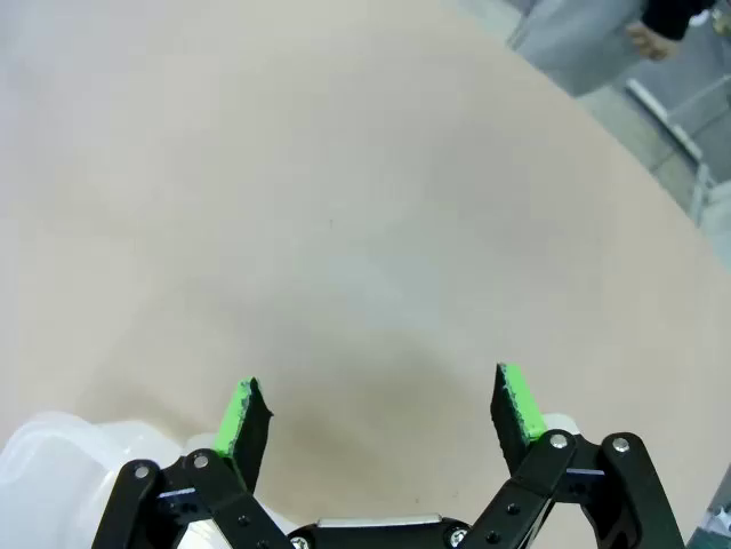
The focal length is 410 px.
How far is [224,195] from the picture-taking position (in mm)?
248

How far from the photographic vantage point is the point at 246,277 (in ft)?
0.803

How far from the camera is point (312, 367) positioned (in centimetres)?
24.4

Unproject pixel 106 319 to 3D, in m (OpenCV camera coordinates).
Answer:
(-0.169, 0.024, 0.227)

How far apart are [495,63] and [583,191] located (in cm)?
12.5

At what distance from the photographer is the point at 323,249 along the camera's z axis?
25.4cm

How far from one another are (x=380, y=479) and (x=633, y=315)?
8.97 inches

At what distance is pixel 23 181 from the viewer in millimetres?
227

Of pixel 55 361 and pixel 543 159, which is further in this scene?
pixel 543 159

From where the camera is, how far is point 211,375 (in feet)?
0.770

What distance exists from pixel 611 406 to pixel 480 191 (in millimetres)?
191

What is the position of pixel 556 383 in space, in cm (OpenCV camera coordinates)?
(13.0, 7.1, 26.4)

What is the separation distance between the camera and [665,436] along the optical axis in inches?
10.85

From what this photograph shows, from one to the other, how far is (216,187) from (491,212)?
18.3cm

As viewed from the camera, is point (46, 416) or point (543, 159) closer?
point (46, 416)

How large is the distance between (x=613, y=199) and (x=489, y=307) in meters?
0.150

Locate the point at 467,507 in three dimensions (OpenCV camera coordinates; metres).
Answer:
(0.065, 0.152, 0.246)

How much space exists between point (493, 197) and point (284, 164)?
0.468ft

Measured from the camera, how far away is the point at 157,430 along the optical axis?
0.225 m

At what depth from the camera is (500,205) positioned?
274mm
